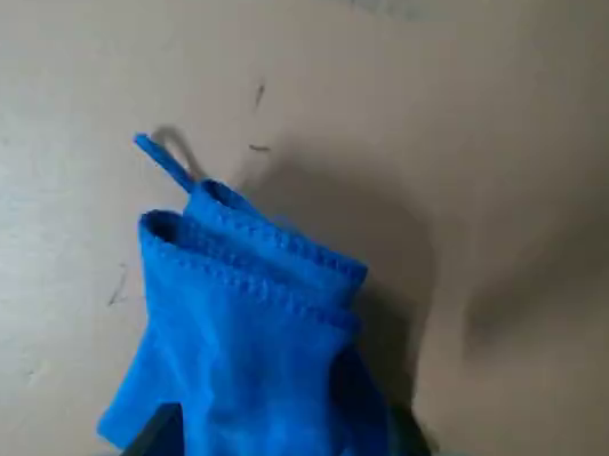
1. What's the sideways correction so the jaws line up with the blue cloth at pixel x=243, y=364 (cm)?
1.3 cm left
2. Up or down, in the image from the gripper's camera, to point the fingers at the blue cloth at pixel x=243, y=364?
up
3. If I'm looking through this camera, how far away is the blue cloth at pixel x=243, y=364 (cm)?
13.9 cm
